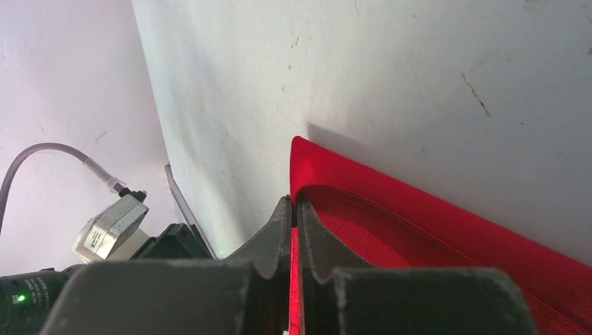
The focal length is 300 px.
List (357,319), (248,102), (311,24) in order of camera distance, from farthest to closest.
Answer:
(248,102), (311,24), (357,319)

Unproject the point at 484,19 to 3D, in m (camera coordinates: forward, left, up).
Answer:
(0.081, -0.051, 0.040)

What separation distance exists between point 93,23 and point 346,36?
597 millimetres

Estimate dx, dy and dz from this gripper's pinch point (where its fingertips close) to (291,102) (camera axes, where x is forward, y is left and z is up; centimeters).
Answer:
(2.7, 0.3, 5.5)

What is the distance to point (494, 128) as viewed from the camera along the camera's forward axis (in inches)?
3.47

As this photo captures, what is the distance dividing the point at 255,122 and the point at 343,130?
98 millimetres

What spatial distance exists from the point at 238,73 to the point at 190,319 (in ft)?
0.714

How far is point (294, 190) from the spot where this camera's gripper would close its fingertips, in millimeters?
14

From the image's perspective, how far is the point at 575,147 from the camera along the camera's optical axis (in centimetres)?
7.4

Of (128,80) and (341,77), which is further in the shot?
(128,80)

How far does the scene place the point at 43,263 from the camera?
0.721m

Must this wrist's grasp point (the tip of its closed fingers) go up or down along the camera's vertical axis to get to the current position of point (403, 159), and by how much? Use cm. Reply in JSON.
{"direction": "up", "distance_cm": 2.0}

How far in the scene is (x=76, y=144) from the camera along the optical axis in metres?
0.624

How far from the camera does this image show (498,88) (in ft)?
0.275

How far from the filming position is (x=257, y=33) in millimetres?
184

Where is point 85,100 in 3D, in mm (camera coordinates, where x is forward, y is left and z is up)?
(590, 422, 133)

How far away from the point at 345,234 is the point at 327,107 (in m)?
0.063

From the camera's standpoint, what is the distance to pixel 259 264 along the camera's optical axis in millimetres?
71

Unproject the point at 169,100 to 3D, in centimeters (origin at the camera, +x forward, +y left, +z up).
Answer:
(47.1, 20.2, 10.5)

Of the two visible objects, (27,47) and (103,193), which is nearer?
(27,47)

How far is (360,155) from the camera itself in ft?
0.462

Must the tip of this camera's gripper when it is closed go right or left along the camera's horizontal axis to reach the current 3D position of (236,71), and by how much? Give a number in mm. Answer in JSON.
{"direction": "left", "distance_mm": 45}

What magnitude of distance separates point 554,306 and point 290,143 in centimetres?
14.3

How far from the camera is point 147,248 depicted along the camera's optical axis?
0.944 feet

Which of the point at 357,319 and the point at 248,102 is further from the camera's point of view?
the point at 248,102

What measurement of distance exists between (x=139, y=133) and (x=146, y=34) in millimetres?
290

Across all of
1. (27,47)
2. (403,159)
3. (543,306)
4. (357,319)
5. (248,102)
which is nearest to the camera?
(357,319)
